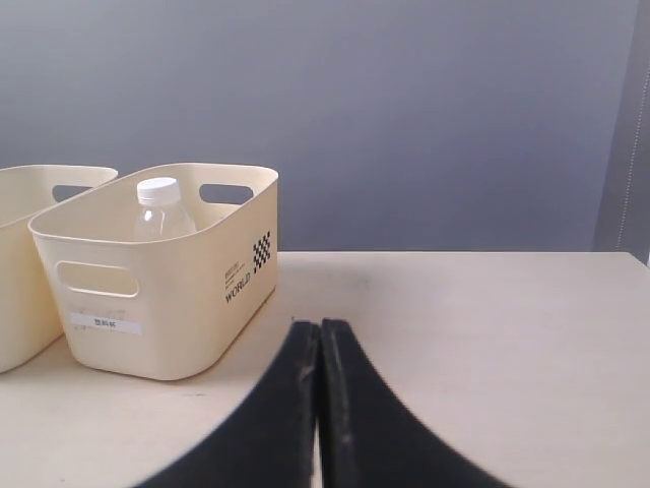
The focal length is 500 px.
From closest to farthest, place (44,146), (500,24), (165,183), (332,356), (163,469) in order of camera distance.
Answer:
(332,356), (163,469), (165,183), (500,24), (44,146)

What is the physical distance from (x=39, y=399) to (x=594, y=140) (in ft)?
2.957

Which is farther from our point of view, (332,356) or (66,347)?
(66,347)

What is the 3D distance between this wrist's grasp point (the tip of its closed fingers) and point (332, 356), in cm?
2.4

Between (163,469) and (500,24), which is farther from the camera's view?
(500,24)

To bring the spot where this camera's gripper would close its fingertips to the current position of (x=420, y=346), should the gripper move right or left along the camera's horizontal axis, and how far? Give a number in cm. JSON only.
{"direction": "right", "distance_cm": 9.8}

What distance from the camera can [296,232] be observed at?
3.290ft

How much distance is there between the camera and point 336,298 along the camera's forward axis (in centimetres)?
59.4

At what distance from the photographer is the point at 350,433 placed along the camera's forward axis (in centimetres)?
7.2

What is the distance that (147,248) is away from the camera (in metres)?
0.400

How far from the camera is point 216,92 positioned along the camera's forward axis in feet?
2.986

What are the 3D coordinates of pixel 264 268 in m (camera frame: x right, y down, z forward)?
(-0.068, 0.053, 0.575)

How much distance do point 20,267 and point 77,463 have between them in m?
0.184

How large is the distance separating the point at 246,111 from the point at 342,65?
0.635 ft

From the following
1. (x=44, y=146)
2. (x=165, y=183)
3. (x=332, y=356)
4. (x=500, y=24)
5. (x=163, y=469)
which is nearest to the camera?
(x=332, y=356)

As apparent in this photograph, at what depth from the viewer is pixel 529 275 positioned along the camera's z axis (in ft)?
2.069

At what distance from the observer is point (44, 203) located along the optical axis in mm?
662

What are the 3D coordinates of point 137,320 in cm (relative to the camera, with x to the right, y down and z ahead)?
(-16.0, 8.4, 43.3)

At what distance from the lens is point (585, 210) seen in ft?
3.083

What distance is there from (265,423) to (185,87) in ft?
2.999

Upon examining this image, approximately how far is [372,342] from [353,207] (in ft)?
1.598

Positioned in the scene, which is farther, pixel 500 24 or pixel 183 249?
pixel 500 24

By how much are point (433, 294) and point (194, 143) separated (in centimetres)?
56.9

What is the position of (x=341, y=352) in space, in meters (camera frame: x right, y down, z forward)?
(0.004, 0.026, 0.099)

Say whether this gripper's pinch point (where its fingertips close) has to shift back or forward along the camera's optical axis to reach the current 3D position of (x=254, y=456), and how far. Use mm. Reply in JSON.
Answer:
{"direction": "back", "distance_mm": 55}

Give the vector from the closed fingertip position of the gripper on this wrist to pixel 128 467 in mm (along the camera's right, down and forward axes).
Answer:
(-142, 147, 250)

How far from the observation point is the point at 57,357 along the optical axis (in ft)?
1.623
